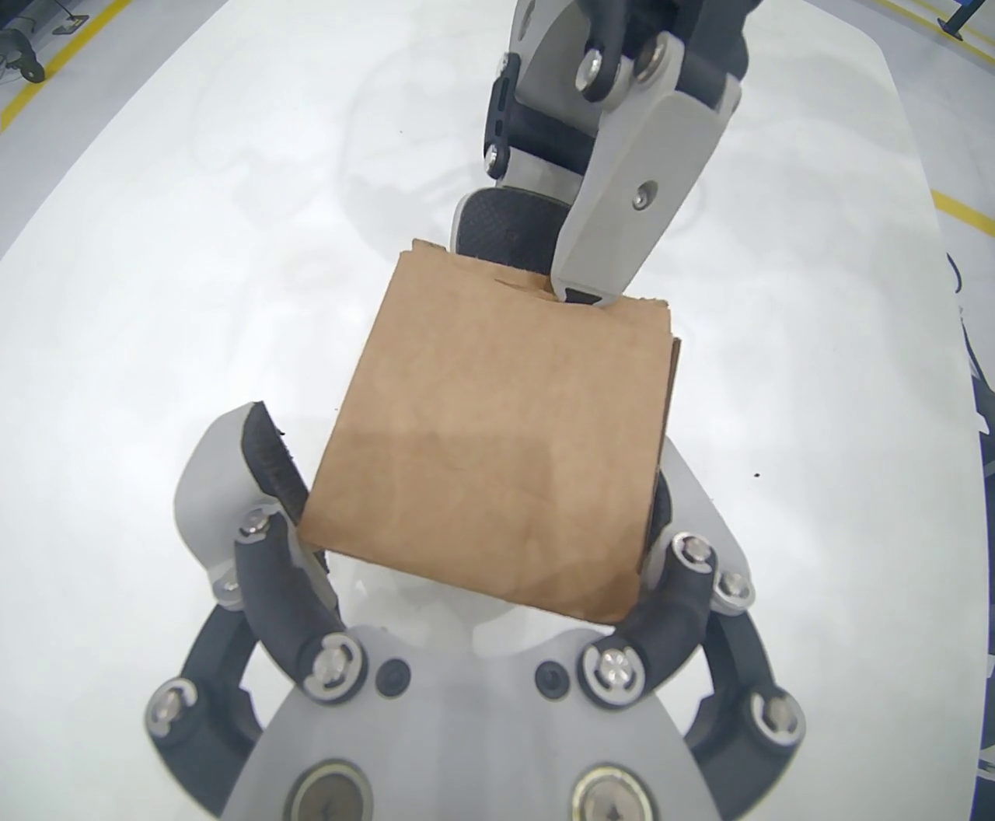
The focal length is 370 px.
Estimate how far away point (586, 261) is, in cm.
9.3
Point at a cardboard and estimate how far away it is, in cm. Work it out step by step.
Pixel: (492, 454)
Endpoints: (462, 587), (539, 275)
Size in pixels = √((539 - 462)² + (587 - 275)²) = 321 px
Real size ≈ 8.4 cm
Distance = focal length · real size / size in pixels = 370 · 8.4 / 321 = 9.7 cm
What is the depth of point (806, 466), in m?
0.187
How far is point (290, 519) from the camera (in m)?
0.084
